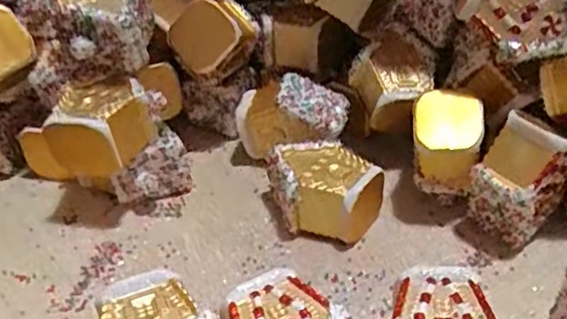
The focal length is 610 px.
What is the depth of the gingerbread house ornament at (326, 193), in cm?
43.7
